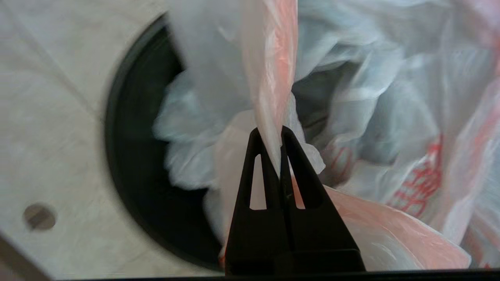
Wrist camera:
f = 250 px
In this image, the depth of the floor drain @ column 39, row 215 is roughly 51.5 cm.
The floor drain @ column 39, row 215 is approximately 5.9 cm in width.
